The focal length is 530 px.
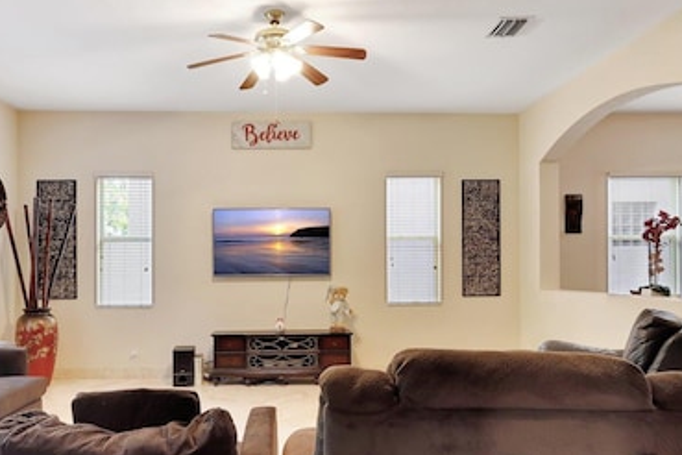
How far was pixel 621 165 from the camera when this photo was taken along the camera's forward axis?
6214 mm

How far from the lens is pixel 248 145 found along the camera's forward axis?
578cm

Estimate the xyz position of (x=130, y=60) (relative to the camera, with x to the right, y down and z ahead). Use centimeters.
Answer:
(-171, -133, 428)

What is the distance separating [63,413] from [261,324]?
87.3 inches

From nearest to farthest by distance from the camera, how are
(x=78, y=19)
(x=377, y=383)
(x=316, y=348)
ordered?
(x=377, y=383) → (x=78, y=19) → (x=316, y=348)

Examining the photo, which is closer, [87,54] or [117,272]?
[87,54]

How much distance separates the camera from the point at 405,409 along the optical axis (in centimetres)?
125

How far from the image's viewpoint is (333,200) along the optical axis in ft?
19.2

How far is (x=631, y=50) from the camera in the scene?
173 inches

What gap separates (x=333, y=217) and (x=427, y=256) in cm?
113

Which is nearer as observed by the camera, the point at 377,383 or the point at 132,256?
the point at 377,383

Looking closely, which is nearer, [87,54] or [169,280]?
[87,54]

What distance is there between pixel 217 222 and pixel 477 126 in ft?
9.98

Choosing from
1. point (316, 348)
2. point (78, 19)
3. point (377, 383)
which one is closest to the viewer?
point (377, 383)

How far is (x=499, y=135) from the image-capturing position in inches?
242

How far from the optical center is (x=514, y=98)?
18.5 ft

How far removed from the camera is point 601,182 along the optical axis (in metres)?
6.18

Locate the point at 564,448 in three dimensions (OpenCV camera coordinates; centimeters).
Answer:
(53, 53, 127)

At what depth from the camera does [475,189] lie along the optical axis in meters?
6.04

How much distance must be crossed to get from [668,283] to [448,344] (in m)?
2.48

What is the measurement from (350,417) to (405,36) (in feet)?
11.1

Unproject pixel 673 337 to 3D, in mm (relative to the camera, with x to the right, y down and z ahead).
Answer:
(1762, 606, 2969)

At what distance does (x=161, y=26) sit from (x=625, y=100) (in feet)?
11.9
